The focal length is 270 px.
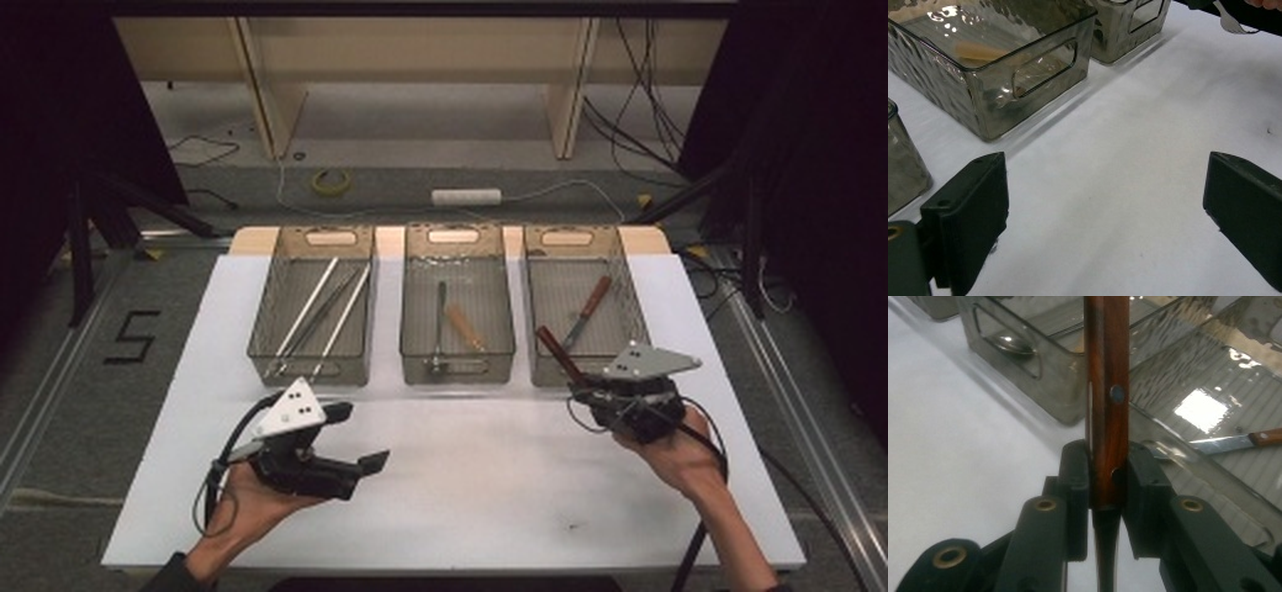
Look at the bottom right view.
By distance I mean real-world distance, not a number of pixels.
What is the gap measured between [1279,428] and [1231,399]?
2.15 inches

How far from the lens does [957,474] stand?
0.196 metres

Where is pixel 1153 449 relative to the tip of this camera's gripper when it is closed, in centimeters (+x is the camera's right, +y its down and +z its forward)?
(3.4, -0.3, 4.8)

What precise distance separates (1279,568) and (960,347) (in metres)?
0.306

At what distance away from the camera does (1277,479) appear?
229 millimetres

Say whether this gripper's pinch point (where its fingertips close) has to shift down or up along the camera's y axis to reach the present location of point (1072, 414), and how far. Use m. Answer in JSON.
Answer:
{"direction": "up", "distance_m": 0.031}

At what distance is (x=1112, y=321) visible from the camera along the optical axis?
0.253 feet

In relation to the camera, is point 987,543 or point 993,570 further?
point 987,543

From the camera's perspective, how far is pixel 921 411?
0.223 m

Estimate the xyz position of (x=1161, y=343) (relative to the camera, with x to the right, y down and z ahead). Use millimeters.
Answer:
(79, -103, 276)

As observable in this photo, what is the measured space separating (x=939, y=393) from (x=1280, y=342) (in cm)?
36.6

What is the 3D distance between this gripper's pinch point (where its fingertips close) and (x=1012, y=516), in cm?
10.1

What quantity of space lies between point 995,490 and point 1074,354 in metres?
0.110

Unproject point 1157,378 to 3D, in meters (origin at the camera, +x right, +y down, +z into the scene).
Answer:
(0.059, -0.053, 0.218)

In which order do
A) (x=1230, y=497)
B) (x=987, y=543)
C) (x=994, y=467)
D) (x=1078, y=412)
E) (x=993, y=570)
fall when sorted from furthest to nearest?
(x=1078, y=412) > (x=994, y=467) > (x=987, y=543) > (x=1230, y=497) > (x=993, y=570)

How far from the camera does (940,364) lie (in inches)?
10.14

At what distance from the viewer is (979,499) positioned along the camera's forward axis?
0.187 m

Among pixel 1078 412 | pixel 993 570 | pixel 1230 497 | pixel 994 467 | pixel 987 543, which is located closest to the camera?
pixel 993 570

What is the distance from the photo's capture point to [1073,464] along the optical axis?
8.3 cm

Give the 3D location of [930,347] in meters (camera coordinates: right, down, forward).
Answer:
(-0.159, -0.099, 0.270)

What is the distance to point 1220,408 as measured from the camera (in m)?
0.275

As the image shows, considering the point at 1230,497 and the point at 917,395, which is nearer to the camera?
the point at 1230,497

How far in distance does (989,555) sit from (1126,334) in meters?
0.069

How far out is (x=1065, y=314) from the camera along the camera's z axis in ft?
1.099

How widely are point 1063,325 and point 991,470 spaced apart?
0.206m

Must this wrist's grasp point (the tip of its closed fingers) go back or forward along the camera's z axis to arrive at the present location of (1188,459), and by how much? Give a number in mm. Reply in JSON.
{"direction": "forward", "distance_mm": 33}
